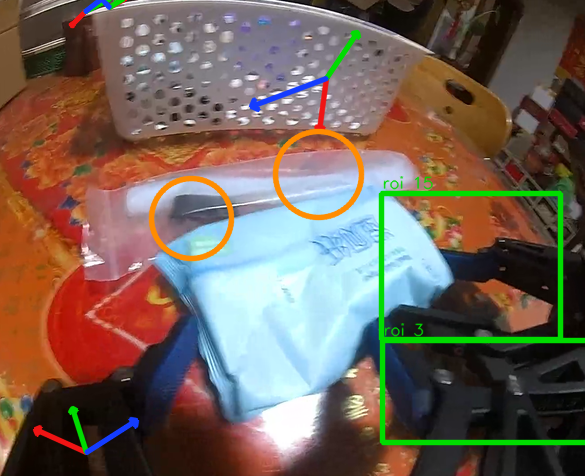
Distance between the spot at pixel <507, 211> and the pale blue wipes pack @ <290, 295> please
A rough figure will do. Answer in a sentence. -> It's about 0.39 m.
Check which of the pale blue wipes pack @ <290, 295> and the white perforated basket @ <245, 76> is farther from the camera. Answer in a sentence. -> It would be the white perforated basket.
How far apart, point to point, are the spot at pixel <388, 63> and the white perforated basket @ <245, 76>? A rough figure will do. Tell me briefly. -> approx 0.14 m
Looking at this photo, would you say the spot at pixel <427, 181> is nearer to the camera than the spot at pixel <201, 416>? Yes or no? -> no
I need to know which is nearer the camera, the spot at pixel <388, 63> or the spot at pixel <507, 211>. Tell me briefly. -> The spot at pixel <388, 63>, by the look of it.
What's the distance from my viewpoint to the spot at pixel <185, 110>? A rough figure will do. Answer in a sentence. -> The depth is 0.20 m.
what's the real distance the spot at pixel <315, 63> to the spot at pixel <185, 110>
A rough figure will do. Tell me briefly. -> About 0.12 m.
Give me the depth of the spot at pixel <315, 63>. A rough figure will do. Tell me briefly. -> Around 0.20 m.
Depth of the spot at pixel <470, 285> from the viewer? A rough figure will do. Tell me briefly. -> About 0.20 m from the camera.
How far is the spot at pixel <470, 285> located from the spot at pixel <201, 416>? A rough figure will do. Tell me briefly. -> Around 0.23 m.
